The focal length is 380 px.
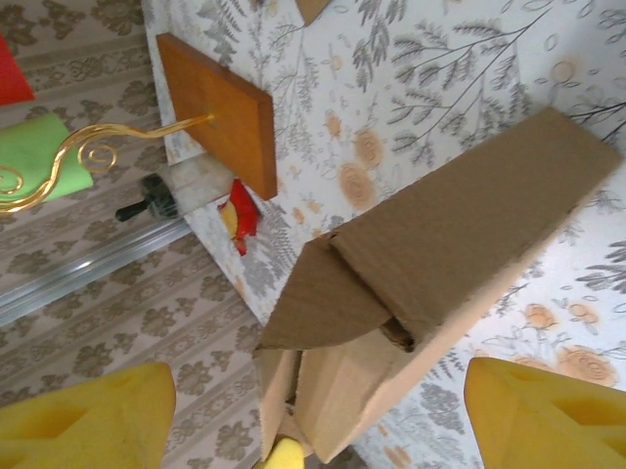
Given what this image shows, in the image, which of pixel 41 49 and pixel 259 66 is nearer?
pixel 259 66

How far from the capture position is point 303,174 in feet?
1.226

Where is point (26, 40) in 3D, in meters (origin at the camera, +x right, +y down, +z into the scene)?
(-0.343, -0.230, 0.449)

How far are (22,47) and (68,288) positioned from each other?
0.502 meters

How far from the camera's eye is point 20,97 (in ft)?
1.210

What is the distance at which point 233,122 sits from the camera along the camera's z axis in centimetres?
39.7

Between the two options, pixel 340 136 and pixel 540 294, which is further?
pixel 340 136

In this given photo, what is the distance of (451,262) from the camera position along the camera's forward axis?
11.4 centimetres

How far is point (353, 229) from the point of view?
0.117 m

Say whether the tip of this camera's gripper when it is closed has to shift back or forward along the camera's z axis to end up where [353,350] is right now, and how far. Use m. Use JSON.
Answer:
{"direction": "forward", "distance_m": 0.040}

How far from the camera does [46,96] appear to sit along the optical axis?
0.509 m

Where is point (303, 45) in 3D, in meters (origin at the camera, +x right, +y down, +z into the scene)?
(-0.009, -0.143, 0.287)

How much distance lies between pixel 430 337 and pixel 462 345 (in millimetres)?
230

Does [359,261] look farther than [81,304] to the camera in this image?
No

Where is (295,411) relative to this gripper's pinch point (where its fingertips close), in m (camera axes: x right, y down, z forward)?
(-0.014, 0.075, 0.143)

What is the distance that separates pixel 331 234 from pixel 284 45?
243mm

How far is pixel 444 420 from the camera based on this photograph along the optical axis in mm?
386

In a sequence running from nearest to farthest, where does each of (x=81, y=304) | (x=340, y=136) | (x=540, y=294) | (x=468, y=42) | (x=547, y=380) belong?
1. (x=547, y=380)
2. (x=468, y=42)
3. (x=540, y=294)
4. (x=340, y=136)
5. (x=81, y=304)

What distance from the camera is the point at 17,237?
653 millimetres

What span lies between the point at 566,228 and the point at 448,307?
5.30 inches

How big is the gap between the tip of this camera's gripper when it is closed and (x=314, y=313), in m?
0.018

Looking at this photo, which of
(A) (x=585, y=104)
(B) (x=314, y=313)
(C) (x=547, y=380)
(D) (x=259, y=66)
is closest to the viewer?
(C) (x=547, y=380)

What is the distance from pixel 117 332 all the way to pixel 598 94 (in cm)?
84.4

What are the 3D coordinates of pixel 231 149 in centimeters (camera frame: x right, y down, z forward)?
(-9.6, -9.6, 43.5)

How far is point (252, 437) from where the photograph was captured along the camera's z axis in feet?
2.363

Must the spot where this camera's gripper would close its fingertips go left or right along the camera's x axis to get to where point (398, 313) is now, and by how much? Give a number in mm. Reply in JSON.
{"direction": "right", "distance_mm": 21}

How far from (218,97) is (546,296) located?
0.345 meters
